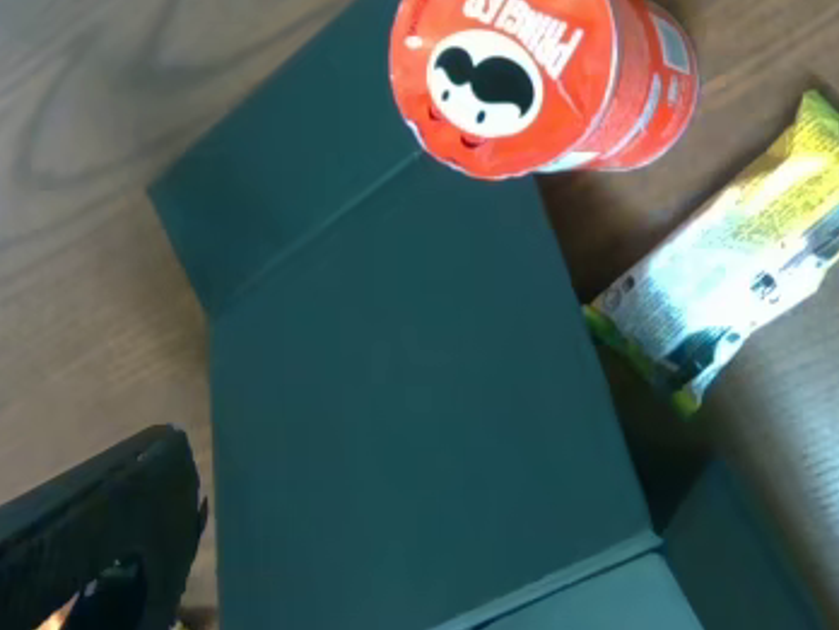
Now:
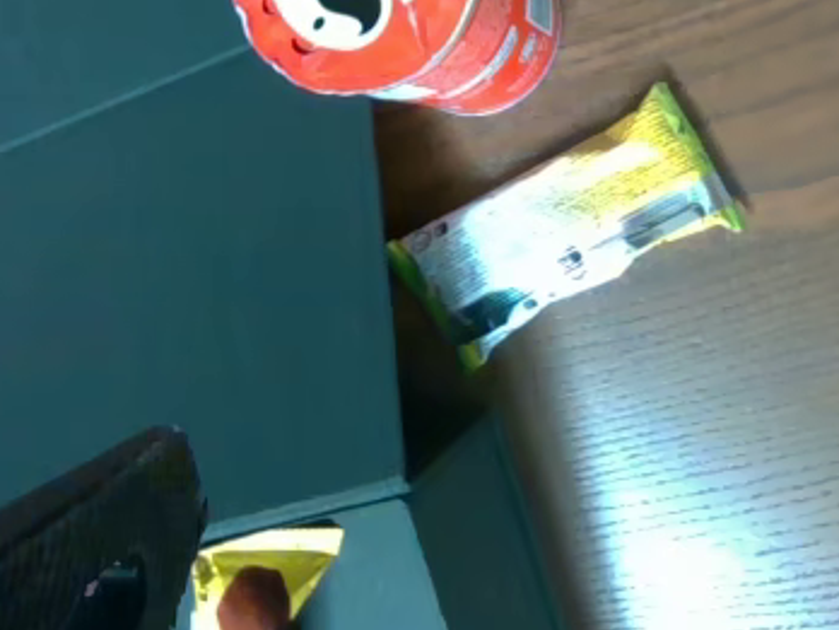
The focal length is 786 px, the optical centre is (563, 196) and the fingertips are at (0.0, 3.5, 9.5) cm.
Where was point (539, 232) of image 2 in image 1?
[724, 265]
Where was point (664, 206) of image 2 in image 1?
out of view
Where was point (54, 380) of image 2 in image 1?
[317, 496]
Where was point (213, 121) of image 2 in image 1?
[401, 230]
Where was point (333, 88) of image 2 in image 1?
[507, 172]
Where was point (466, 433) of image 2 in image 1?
[700, 478]
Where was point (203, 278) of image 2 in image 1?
[425, 376]
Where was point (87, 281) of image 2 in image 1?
[326, 399]
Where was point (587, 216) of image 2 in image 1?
[768, 238]
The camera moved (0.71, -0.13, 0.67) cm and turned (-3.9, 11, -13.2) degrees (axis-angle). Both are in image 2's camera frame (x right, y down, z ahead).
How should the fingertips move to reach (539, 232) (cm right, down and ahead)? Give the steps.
Same point in image 1: (724, 265)
Lens distortion: small, but the parallax is too slight for a reliable depth
Depth by eye ≈ 27.2 cm
Right of the camera = (x − centre x) × depth / focal length = (539 − 563) × 27.2 / 786 = -0.8 cm
Down from the camera = (y − centre y) × depth / focal length = (232 − 196) × 27.2 / 786 = 1.2 cm
From the fingertips = (right, down, depth) − fingertips = (-0.8, 1.2, 27.2) − (0.0, 3.5, 9.5) = (-0.8, -2.3, 17.7) cm
Between the fingers? no
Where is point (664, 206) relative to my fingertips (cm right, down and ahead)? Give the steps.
Same point in image 1: out of view, so can't triangulate
Depth by eye ≈ 26.1 cm
Right of the camera = (x − centre x) × depth / focal length = (664 − 563) × 26.1 / 786 = 3.4 cm
Down from the camera = (y − centre y) × depth / focal length = (206 − 196) × 26.1 / 786 = 0.3 cm
From the fingertips = (right, down, depth) − fingertips = (3.4, 0.3, 26.1) − (0.0, 3.5, 9.5) = (3.4, -3.2, 16.6) cm
Between the fingers? no
